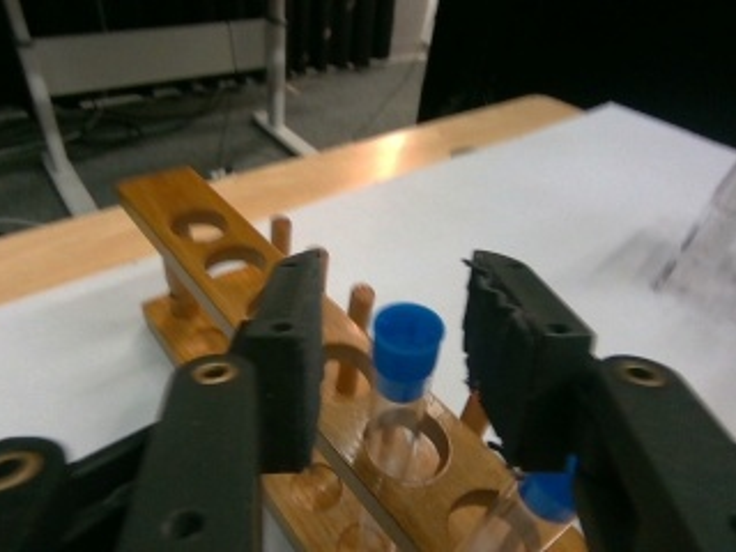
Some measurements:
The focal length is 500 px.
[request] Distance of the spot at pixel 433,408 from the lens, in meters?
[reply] Around 0.14 meters
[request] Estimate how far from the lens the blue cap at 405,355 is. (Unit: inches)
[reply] Around 5 inches
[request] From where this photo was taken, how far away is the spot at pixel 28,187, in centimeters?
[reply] Around 144 centimeters
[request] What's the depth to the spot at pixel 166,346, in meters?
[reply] Around 0.24 meters
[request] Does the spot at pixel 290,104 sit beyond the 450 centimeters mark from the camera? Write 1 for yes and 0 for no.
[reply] 0
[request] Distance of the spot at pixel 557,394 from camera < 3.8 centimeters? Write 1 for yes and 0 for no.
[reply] 0
